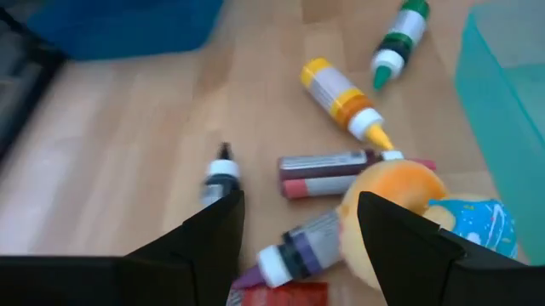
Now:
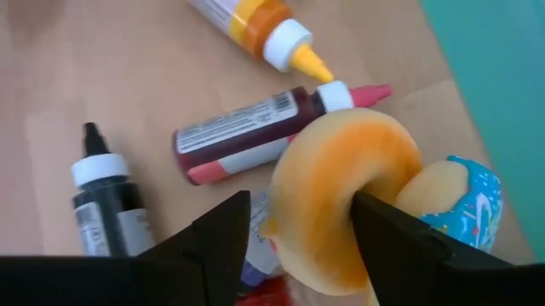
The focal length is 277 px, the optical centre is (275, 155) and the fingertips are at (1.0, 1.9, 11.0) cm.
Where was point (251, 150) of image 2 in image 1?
[329, 178]
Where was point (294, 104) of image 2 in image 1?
[364, 156]
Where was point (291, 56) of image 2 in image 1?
[366, 130]
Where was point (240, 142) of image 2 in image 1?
[323, 171]
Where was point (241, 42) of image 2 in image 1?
[335, 117]
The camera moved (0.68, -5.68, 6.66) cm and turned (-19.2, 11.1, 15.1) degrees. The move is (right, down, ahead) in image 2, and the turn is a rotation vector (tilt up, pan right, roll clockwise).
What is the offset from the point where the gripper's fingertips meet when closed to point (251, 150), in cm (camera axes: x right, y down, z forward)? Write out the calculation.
In image 1: (329, 178)
Lens distortion: small
Without the rotation = (329, 178) rotated by (19.2, -11.1, -15.1) degrees = (267, 77)
Shift in y = 77 − 150 = -73 px
Pixels from centre = 77 − 155 = -78 px
Depth = (focal length × move down − pixels from centre × move ahead) / shift = (277 × (-5.68) − (-78) × 6.66) / (-73) = (-1573.36 − (-519.48)) / (-73) = -1053.88 / (-73) = 14.4 cm
Right of the camera = (x − centre x) × depth / focal length = (251 − 275) × 14.4 / 277 = -1.2 cm
Down from the camera = (y − centre y) × depth / focal length = (150 − 155) × 14.4 / 277 = -0.3 cm
From the fingertips = (right, down, depth) − fingertips = (-1.2, -0.3, 14.4) − (1.0, 1.9, 11.0) = (-2.2, -2.2, 3.4) cm
Between the fingers? no
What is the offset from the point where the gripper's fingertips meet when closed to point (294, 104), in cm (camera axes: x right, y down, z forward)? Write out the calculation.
In image 1: (364, 156)
Lens distortion: small
Without the rotation = (364, 156) rotated by (19.2, -11.1, -15.1) degrees = (296, 45)
Shift in y = 45 − 104 = -59 px
Pixels from centre = 45 − 155 = -110 px
Depth = (focal length × move down − pixels from centre × move ahead) / shift = (277 × (-5.68) − (-110) × 6.66) / (-59) = (-1573.36 − (-732.6)) / (-59) = -840.76 / (-59) = 14.3 cm
Right of the camera = (x − centre x) × depth / focal length = (294 − 275) × 14.3 / 277 = 1.0 cm
Down from the camera = (y − centre y) × depth / focal length = (104 − 155) × 14.3 / 277 = -2.6 cm
From the fingertips = (right, down, depth) − fingertips = (1.0, -2.6, 14.3) − (1.0, 1.9, 11.0) = (0.0, -4.5, 3.3) cm
Between the fingers? no
